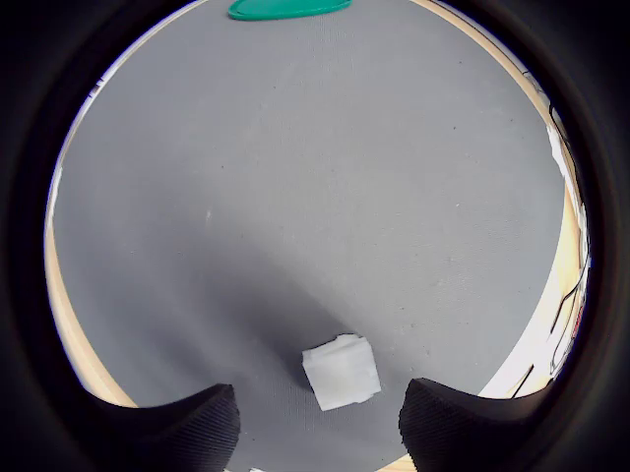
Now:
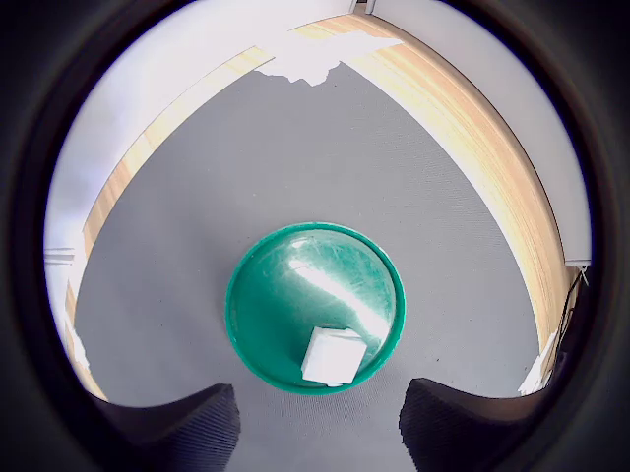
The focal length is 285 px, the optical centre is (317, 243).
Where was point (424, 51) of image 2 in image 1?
out of view
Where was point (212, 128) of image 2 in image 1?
out of view
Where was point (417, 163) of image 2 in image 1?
out of view
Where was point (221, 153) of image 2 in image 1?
out of view
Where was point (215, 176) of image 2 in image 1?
out of view
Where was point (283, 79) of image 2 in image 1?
out of view
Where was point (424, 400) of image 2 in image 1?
on the gripper
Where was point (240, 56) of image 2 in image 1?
out of view
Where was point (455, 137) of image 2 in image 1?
out of view
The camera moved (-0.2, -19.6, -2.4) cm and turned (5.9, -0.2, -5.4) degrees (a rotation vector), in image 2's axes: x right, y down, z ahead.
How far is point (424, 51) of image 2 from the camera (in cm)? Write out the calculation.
Match in image 1: out of view, so can't triangulate
Depth ≈ 14.9 cm
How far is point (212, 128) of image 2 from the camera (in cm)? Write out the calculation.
Match in image 1: out of view, so can't triangulate
Depth ≈ 13.6 cm
